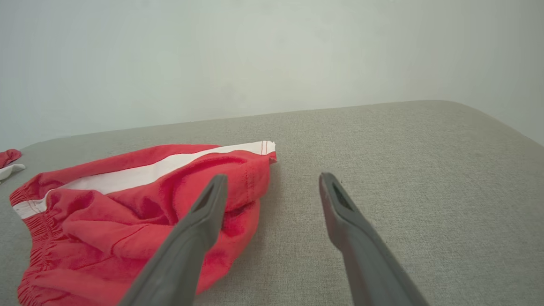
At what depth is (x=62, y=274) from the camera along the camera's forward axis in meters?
0.16

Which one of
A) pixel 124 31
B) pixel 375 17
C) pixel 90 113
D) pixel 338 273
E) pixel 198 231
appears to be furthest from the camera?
pixel 90 113

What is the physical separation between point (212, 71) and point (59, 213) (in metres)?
0.48

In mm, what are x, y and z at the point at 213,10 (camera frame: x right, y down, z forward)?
(-135, -330, 565)

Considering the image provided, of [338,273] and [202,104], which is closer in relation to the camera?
[338,273]

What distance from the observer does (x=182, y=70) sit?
0.64m

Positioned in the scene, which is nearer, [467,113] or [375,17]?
[467,113]

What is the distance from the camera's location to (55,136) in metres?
0.77

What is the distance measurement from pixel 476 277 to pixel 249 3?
624 millimetres

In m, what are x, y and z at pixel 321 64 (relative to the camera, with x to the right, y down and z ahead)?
(0.125, -0.223, 0.597)

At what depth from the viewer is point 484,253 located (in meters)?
0.17

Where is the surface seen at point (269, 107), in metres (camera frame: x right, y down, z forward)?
(-0.006, -0.128, 0.661)

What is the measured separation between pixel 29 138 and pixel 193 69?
2.170 ft

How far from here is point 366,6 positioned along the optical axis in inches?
20.89

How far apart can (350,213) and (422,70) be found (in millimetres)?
649

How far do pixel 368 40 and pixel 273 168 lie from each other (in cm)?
45.7

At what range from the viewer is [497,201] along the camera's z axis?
20.6cm

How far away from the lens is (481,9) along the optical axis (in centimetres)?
50.2

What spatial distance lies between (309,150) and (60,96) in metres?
0.80

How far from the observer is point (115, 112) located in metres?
0.71

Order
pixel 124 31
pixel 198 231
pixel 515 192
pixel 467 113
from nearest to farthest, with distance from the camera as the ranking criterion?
pixel 198 231
pixel 515 192
pixel 467 113
pixel 124 31

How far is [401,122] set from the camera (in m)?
0.37
